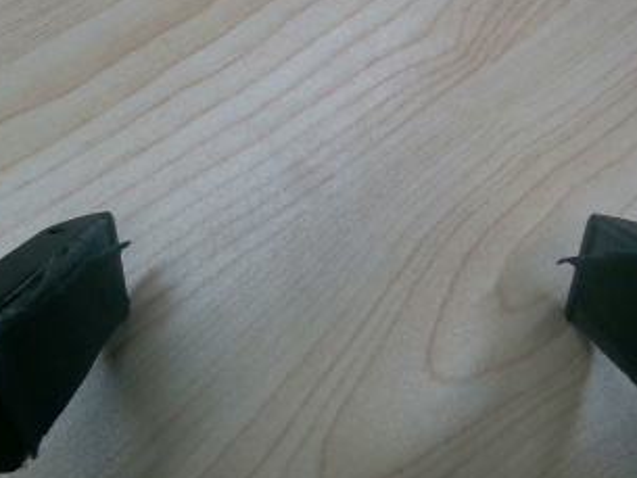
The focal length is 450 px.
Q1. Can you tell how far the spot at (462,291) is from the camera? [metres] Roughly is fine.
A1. 0.10 metres.

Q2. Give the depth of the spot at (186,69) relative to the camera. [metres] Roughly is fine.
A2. 0.12 metres.

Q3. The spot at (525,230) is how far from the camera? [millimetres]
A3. 105 millimetres.

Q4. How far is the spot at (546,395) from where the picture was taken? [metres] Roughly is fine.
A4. 0.09 metres.

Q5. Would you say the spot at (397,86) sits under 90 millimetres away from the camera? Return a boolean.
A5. False

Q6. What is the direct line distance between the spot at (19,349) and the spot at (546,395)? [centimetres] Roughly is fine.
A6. 9 centimetres.

